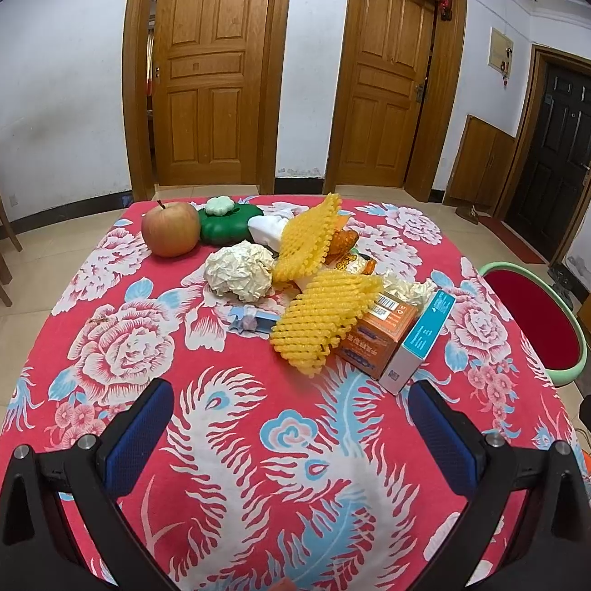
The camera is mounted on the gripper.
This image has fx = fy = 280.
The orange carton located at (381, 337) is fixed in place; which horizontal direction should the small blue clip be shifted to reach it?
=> right
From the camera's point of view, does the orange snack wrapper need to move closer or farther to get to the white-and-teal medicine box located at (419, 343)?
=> closer
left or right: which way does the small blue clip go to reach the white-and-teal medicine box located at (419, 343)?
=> right
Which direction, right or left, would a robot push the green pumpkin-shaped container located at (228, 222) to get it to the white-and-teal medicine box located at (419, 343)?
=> right
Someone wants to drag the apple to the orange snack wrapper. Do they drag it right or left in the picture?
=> right
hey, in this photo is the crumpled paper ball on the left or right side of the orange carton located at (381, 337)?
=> left
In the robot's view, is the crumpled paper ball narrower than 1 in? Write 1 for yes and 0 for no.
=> 0
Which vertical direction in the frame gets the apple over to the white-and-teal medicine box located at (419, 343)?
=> down
